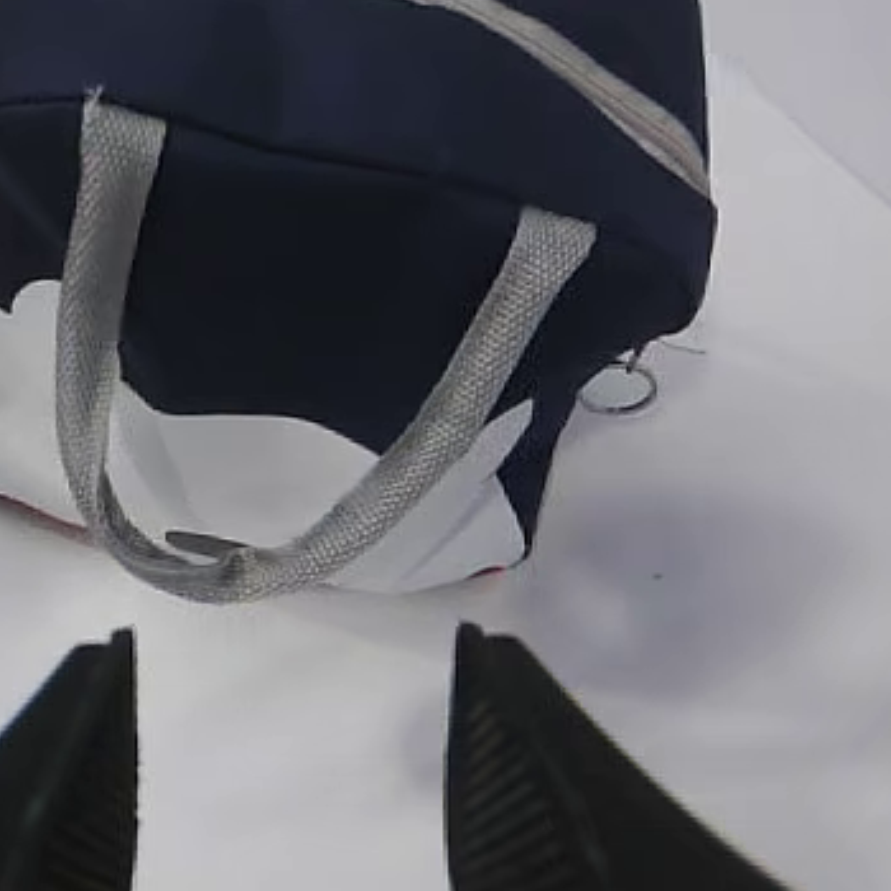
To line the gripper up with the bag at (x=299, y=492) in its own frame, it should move 7 mm to the right and 99 mm down.
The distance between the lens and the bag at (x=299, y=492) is 391 mm.
